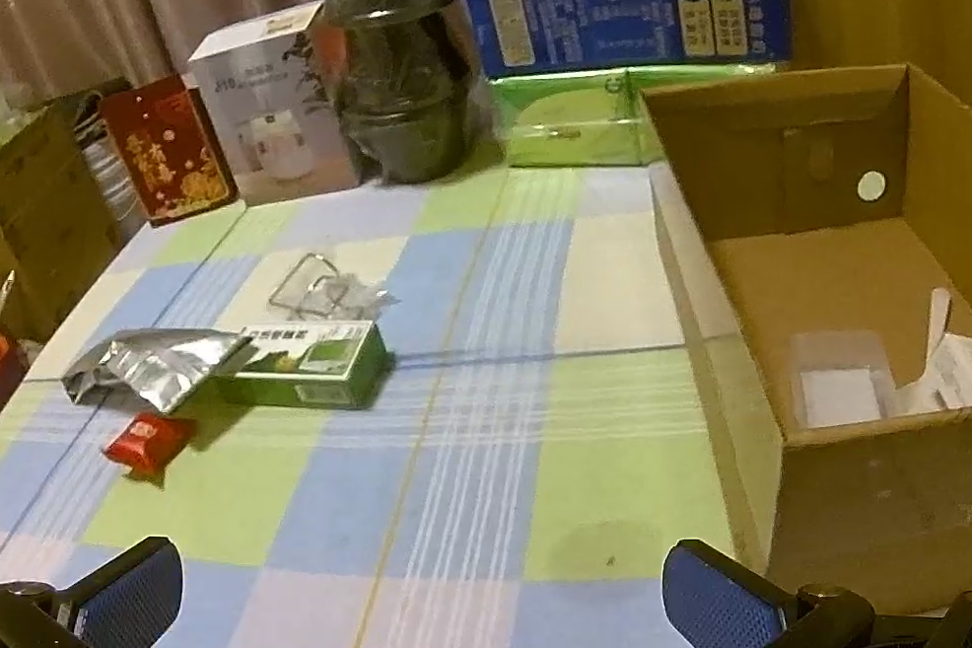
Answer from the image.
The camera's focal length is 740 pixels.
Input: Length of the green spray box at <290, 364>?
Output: I make the green spray box at <290, 364> about 11.2 centimeters.
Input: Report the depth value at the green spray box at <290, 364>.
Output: It's roughly 49.9 centimeters from the lens.
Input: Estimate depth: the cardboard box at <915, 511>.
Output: Close to 22.5 centimeters.
